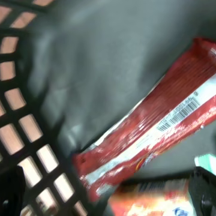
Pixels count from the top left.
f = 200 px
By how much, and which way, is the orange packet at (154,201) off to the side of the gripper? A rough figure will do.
Roughly 4 centimeters right for the orange packet at (154,201).
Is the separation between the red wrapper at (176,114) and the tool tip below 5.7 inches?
Yes
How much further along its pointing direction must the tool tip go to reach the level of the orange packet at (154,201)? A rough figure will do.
Around 4 centimeters forward.
